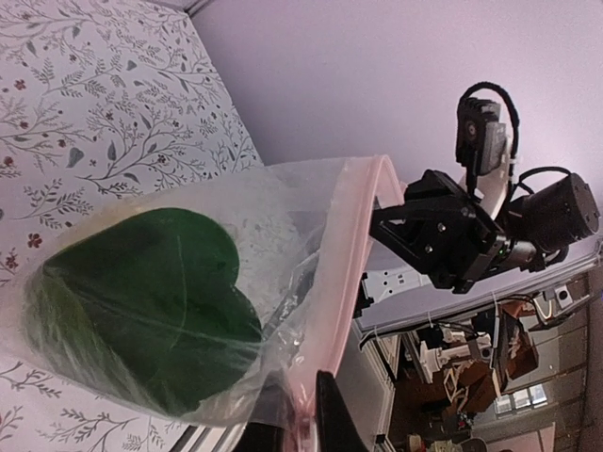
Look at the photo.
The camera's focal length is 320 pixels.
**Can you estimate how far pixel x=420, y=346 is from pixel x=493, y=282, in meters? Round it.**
about 0.76 meters

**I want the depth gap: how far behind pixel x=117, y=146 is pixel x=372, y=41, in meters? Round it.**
about 0.23 meters

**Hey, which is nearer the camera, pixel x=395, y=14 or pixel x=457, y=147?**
pixel x=457, y=147

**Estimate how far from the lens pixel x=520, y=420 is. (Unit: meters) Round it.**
about 3.15 meters

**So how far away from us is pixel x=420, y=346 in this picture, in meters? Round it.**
about 1.33 meters

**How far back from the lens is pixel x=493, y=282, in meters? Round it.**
about 0.70 meters

